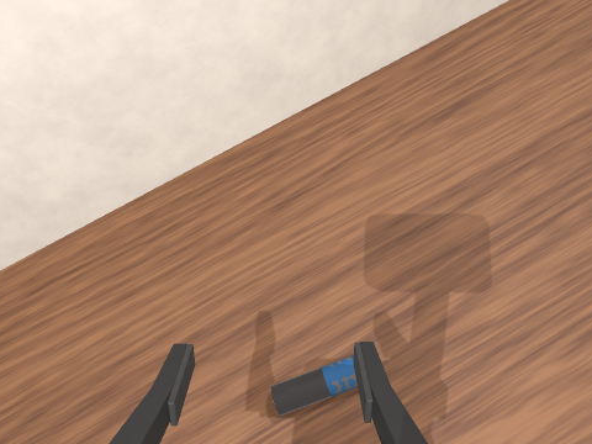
Query: If I drew a straight line from the battery located at x=313, y=386 to the spot at pixel x=102, y=188, how long would it be?
1. 14.8 in
2. 39.0 in
3. 9.1 in
4. 24.0 in
Result: 4
Query: Depth estimate for the spot at pixel x=318, y=253, please.
1. 35.4 in
2. 12.7 in
3. 21.2 in
4. 7.6 in
Result: 2
Query: Depth reading at the battery located at x=313, y=386?
1. 4.8 in
2. 47.7 in
3. 22.2 in
4. 10.4 in
Result: 4
Query: How much distance separates the camera from the spot at pixel x=102, y=188?
1. 41.8 in
2. 29.5 in
Result: 2
Query: At what distance from the camera does the spot at pixel x=440, y=226 appear?
1. 43.6 in
2. 23.3 in
3. 81.5 in
4. 12.4 in
Result: 4
Query: dist the spot at pixel x=505, y=207 to the spot at pixel x=440, y=226?
1. 1.9 in
2. 3.1 in
Result: 1
Query: Could you estimate how far the spot at pixel x=429, y=202 is from the camera?
1. 6.8 in
2. 24.2 in
3. 3.6 in
4. 12.9 in
Result: 4
Query: What's the depth of the spot at pixel x=238, y=375 in this frame?
1. 21.2 in
2. 11.5 in
Result: 2
